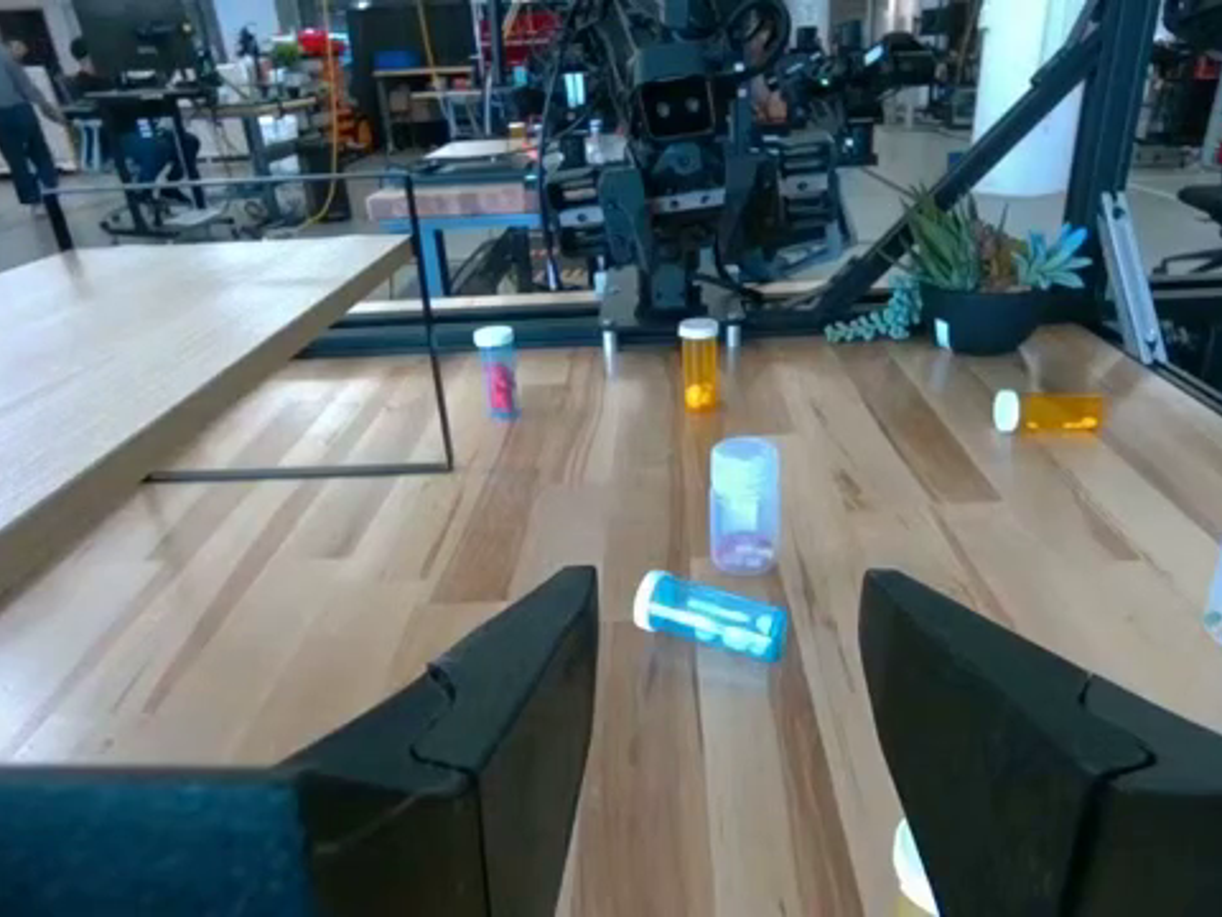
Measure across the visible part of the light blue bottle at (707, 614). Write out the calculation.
Physical size ≈ 6.5 cm
Opposite edges: (636, 596), (784, 634)
Size in pixels = sqrt((784 - 636)^2 + (634 - 596)^2) = 153 px
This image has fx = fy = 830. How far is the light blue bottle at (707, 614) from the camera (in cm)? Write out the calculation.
Distance from the camera = focal length * physical size / size in pixels = 830 * 6.5 / 153 = 35.3 cm
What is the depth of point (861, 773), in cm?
29.2
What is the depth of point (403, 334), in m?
0.74
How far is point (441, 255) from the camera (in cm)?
176.3
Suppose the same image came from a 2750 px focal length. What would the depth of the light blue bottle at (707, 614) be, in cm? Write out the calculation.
Distance from the camera = focal length * physical size / size in pixels = 2750 * 6.5 / 153 = 116.8 cm
